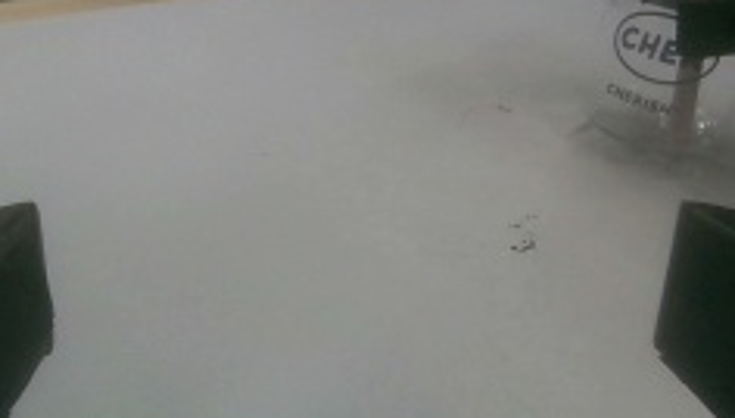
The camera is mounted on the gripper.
What's the distance to the spot at pixel (393, 10) from the camera position? [cm] A rough figure will do.
Roughly 49 centimeters from the viewpoint.
which of the spot at pixel (630, 366) and the spot at pixel (543, 241) does the camera see from farther away
The spot at pixel (543, 241) is the more distant one.
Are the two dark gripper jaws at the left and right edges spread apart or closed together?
Spread apart
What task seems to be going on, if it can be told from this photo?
Unclear; perhaps handling a clear item with printed lettering
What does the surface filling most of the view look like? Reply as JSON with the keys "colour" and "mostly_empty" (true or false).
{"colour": "light grey or white", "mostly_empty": true}
